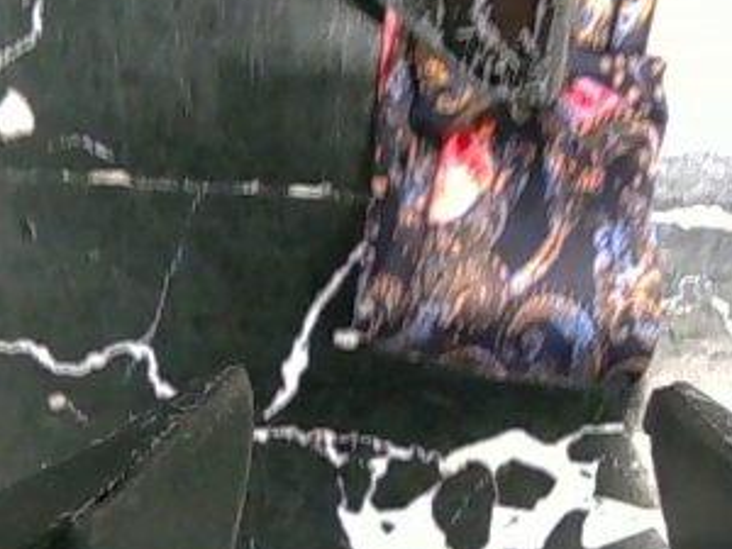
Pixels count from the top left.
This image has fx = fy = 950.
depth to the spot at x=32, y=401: 16cm
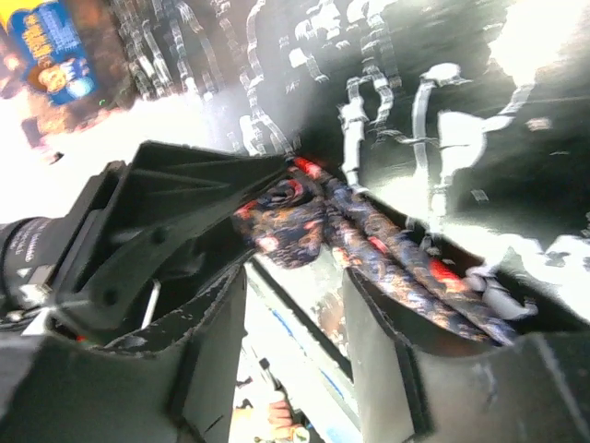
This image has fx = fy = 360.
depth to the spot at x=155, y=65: 35cm
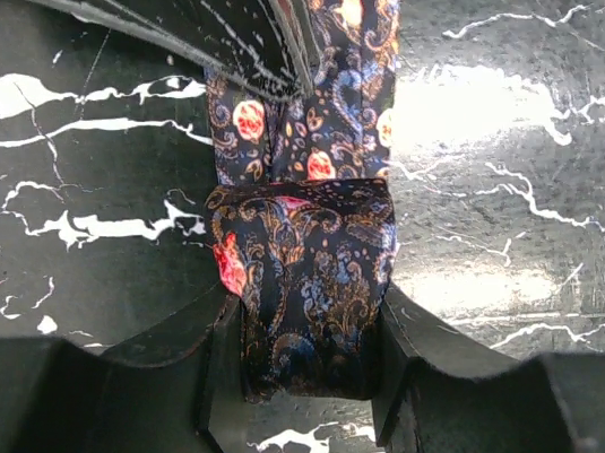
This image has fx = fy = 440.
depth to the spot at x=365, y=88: 14cm
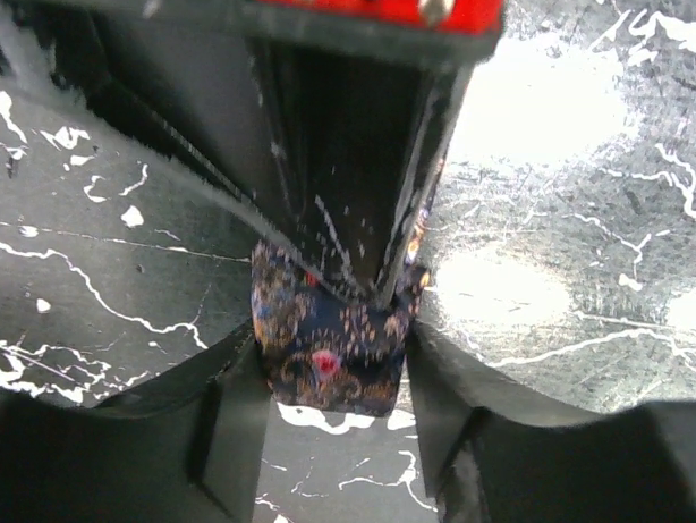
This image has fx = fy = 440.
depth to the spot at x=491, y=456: 6cm
